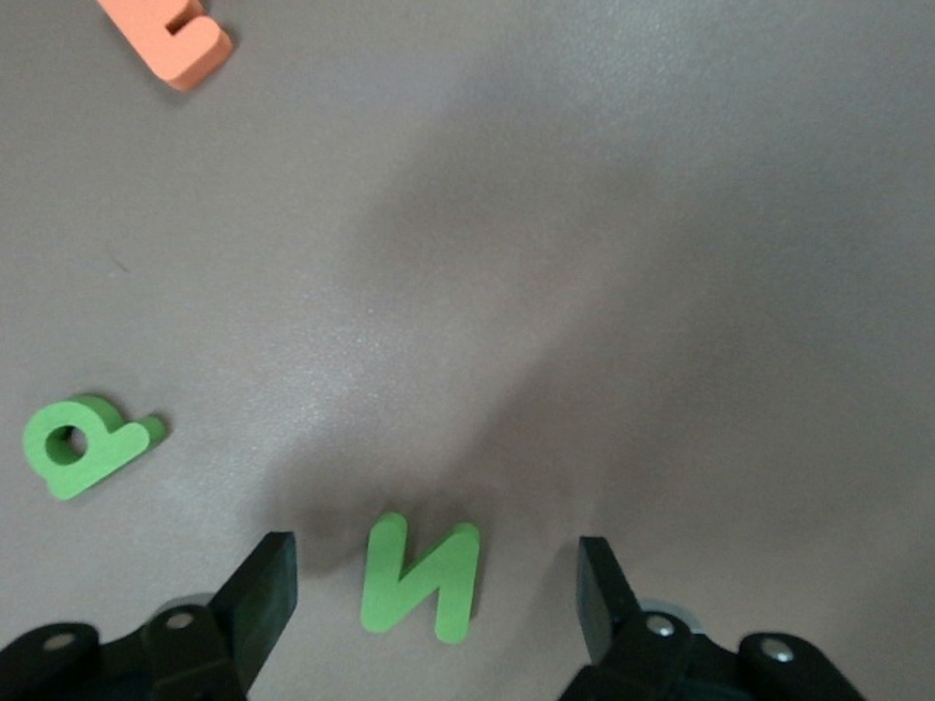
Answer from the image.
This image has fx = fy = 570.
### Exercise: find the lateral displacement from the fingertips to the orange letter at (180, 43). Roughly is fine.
From here, 6 cm left.

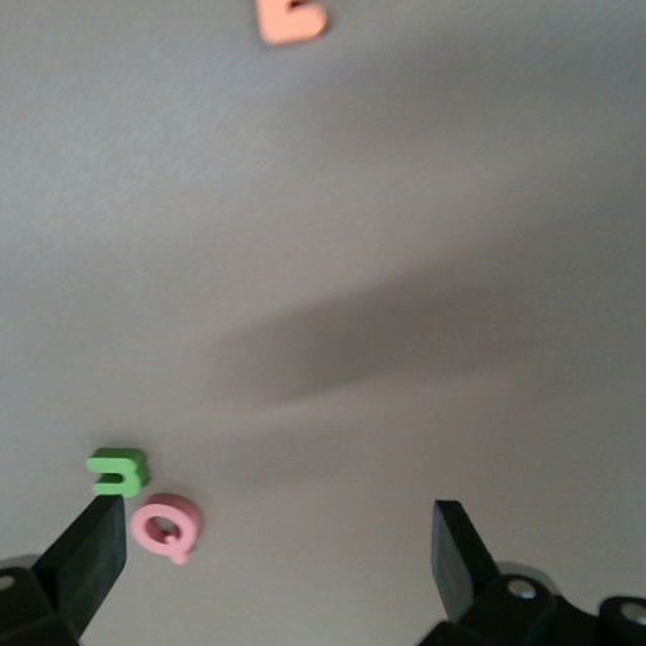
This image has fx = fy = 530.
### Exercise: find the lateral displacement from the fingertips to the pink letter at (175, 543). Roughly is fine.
From here, 6 cm left.

